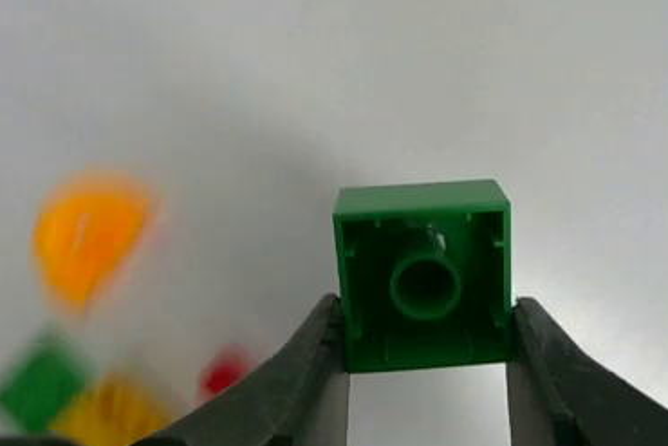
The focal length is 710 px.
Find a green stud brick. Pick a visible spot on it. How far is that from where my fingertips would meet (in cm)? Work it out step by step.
Where the fingertips would meet: at (430, 315), depth ≈ 14.9 cm
Green stud brick: at (44, 383), depth ≈ 26.1 cm
Forward = object depth - fingertip depth = 26.1 - 14.9 = 11.2 cm
Right of the fingertips ≈ -14.5 cm
Down from the fingertips ≈ 4.3 cm
Distance = √(forward² + right² + down²) = √(11.2² + (-14.5)² + 4.3²) = 18.8 cm
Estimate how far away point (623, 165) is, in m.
0.28
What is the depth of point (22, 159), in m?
0.27
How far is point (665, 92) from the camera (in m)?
0.29
